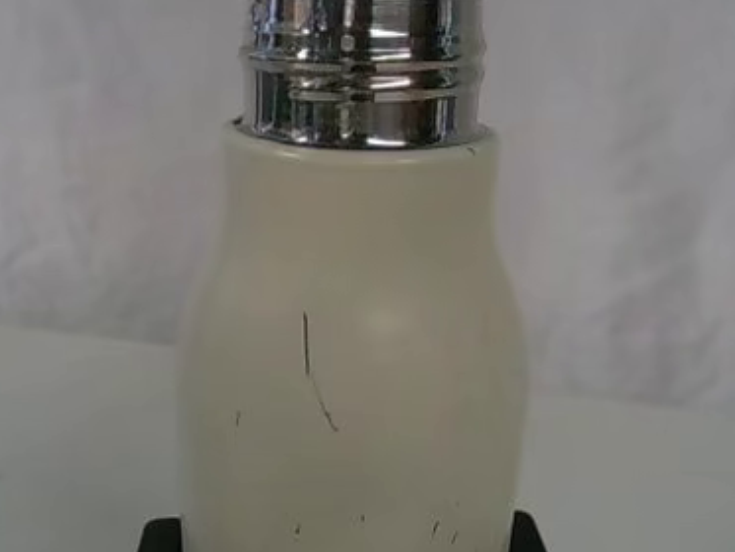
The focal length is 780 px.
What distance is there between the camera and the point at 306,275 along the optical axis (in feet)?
0.402

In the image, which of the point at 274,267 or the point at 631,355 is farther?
the point at 631,355

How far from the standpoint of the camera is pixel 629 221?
500 millimetres

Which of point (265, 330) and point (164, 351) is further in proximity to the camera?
point (164, 351)

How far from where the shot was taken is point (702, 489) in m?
0.388

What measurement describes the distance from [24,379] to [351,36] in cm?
41.2

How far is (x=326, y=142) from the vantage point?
119mm

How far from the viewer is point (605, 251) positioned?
508 millimetres

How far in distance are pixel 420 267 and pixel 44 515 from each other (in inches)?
11.34

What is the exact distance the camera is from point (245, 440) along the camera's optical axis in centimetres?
13.0

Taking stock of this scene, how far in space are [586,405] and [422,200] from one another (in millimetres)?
374

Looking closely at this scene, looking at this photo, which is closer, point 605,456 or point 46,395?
point 605,456

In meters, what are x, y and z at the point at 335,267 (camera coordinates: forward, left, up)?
(0.122, 0.005, 0.001)

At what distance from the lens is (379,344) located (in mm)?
122

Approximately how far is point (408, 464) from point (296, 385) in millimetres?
23

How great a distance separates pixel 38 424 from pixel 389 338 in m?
0.350

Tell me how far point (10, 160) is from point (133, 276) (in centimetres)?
12.5

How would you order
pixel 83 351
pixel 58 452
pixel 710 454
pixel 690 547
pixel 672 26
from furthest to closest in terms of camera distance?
1. pixel 83 351
2. pixel 672 26
3. pixel 710 454
4. pixel 58 452
5. pixel 690 547

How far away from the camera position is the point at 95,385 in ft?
1.494

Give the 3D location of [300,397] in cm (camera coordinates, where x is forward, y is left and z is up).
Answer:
(12.4, 1.1, -1.9)

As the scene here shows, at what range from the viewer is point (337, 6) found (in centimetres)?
11.6

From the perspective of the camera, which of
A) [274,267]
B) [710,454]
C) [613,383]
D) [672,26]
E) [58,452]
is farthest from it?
[613,383]

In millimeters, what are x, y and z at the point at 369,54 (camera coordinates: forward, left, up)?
(117, 0, 33)
